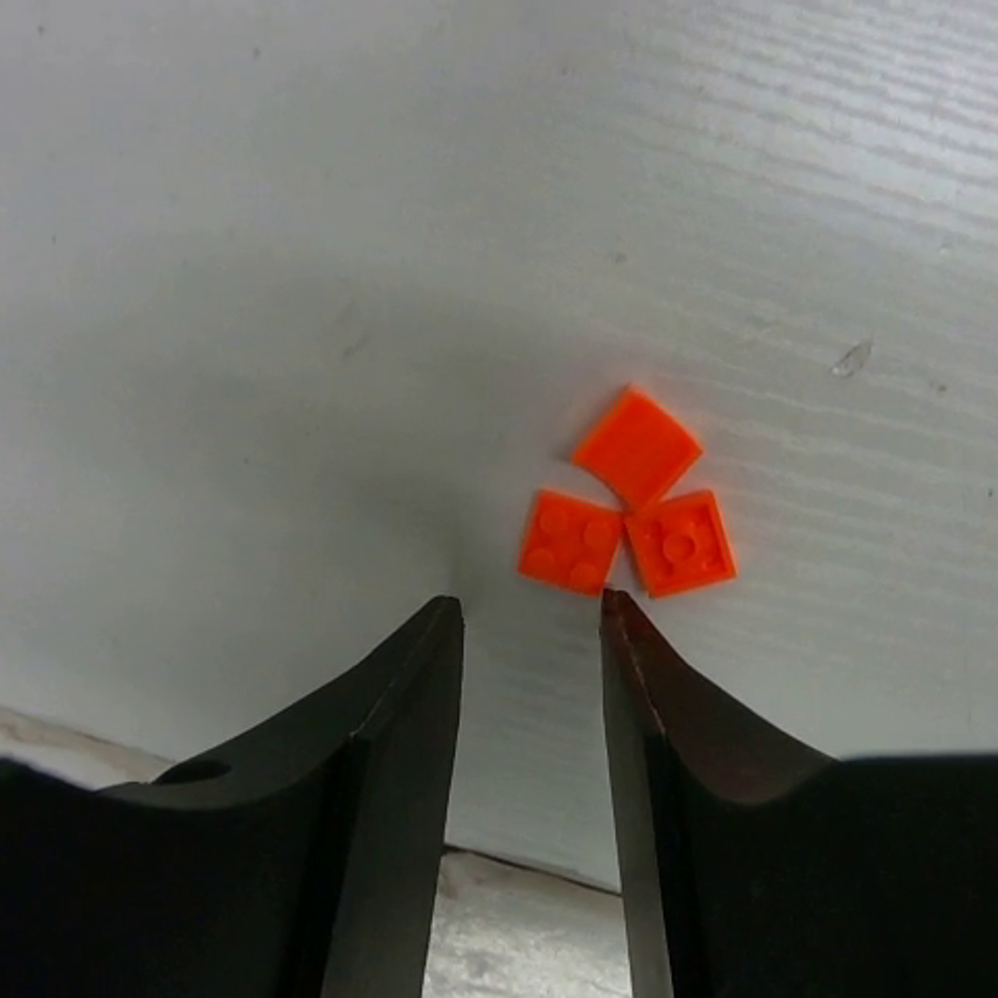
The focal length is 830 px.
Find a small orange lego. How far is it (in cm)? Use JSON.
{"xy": [676, 539], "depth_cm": 14.4}
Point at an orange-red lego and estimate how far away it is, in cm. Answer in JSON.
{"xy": [570, 545], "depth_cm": 14.8}
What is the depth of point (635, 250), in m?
0.134
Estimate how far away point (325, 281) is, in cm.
14.0
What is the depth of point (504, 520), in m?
0.149
